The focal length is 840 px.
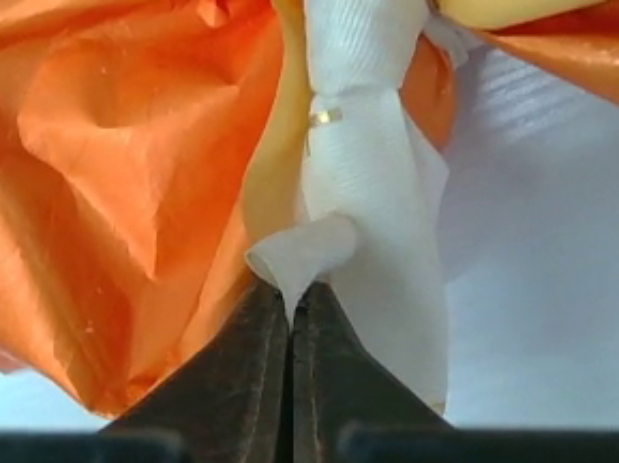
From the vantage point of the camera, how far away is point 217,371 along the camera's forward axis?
10.0cm

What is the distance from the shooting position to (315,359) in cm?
10.4

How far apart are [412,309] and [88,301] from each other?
6.9 cm

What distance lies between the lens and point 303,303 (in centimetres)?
12.9

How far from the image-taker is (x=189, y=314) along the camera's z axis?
0.17m

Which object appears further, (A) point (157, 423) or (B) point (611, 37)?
(B) point (611, 37)

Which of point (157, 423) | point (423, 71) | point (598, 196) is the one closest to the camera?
point (157, 423)

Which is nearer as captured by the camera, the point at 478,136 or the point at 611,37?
the point at 611,37

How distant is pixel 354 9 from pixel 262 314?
5.2 cm

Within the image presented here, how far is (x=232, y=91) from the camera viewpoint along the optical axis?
16.5cm

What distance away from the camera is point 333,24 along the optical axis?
13.7 centimetres

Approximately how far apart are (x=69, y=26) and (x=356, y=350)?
9.4cm

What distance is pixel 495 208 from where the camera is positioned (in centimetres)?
20.1

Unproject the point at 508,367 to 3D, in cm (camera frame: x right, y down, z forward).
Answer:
(4.9, 3.3, 20.7)

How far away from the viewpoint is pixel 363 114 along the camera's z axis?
13.9 centimetres

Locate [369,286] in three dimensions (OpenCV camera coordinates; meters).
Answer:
(0.010, 0.009, 0.141)

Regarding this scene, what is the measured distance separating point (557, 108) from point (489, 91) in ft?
0.05

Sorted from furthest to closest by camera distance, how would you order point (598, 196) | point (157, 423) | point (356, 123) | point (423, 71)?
point (598, 196) > point (423, 71) > point (356, 123) > point (157, 423)

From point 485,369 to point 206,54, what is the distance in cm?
10.3

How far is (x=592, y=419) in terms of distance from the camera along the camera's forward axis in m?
0.20

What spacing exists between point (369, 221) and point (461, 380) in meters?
0.09

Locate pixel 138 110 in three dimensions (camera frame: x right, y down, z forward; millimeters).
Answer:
(-35, -25, 169)
